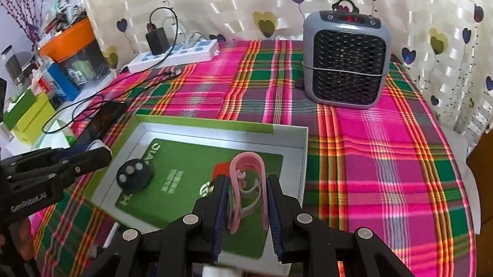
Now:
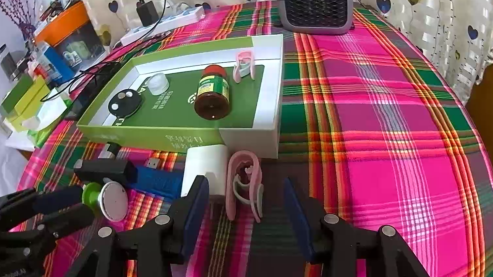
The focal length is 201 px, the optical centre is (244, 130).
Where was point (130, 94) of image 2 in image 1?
[140, 167]
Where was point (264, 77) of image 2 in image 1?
[283, 172]
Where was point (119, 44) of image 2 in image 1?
[126, 69]
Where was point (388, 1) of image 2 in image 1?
[413, 52]
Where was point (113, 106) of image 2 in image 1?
[121, 177]
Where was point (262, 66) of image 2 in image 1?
[281, 157]
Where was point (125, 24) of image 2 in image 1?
[133, 45]
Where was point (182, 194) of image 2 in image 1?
out of view
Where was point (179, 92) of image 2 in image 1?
[190, 175]
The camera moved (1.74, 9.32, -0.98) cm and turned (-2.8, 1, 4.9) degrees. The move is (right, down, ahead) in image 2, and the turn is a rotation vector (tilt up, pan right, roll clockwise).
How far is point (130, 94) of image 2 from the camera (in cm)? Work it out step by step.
In image 1: (140, 167)
Lens distortion: too large to triangulate
Estimated depth ≈ 23.0 cm
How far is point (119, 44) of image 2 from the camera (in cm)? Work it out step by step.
In image 1: (126, 69)
Lens distortion: too large to triangulate
Estimated depth ≈ 51.3 cm
